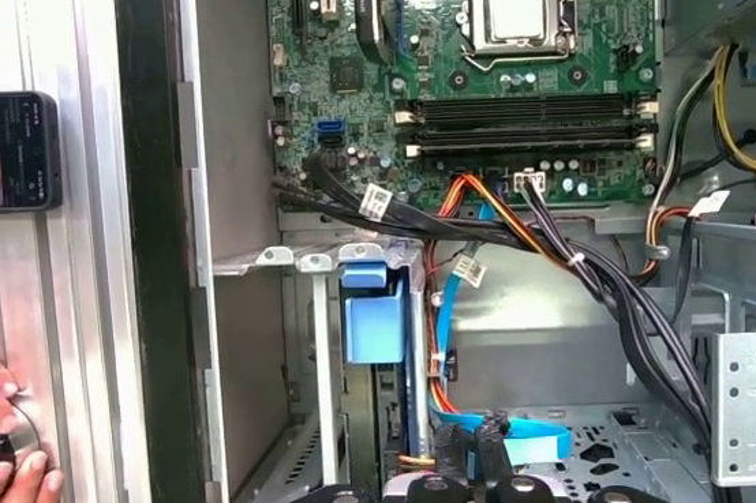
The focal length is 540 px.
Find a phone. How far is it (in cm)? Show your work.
Position in the image: (32, 187)
Edges: (31, 92), (31, 210)
Apparent span = 210 - 92 = 118 px
Actual span ~ 7.9 cm
Distance = focal length * actual span / apparent span = 540 * 7.9 / 118 = 36.2 cm
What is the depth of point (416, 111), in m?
0.33
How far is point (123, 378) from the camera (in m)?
0.38
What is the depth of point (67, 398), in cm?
38.2
